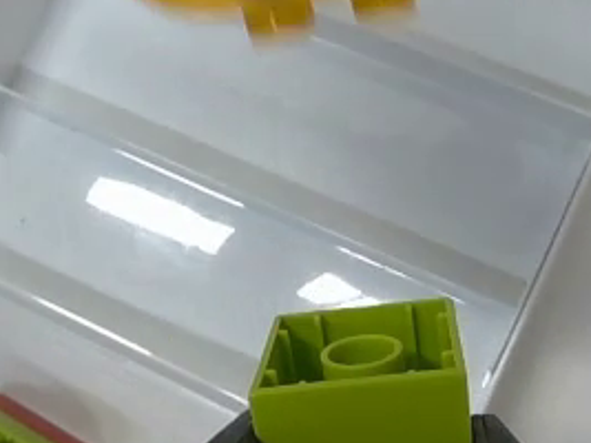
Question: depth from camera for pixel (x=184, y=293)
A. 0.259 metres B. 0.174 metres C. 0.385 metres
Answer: C

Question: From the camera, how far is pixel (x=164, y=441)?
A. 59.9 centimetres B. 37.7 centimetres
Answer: B

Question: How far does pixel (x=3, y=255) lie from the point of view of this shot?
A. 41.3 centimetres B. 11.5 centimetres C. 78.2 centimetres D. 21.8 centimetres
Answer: A

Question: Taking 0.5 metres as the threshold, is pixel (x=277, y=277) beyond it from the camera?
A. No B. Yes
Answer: A

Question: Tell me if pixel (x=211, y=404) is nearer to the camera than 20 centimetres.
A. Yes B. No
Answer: B

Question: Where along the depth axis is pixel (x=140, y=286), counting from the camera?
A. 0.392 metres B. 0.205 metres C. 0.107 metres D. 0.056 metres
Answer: A

